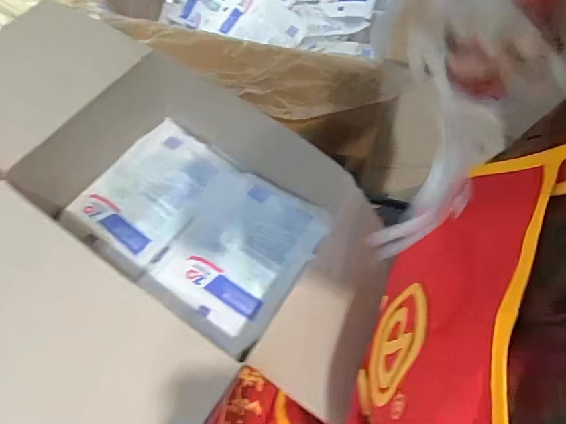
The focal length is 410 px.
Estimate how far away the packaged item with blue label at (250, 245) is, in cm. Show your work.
Opposite edges: (289, 193), (204, 320)
True size ≈ 17.3 cm
Apparent size = sqrt((289 - 204)^2 + (320 - 193)^2) = 153 px
Distance from the camera = focal length * true size / apparent size = 410 * 17.3 / 153 = 46.4 cm
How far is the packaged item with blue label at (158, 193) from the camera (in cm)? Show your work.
Opposite edges: (178, 125), (81, 236)
True size ≈ 17.6 cm
Apparent size = sqrt((178 - 81)^2 + (236 - 125)^2) = 147 px
Distance from the camera = focal length * true size / apparent size = 410 * 17.6 / 147 = 49.1 cm
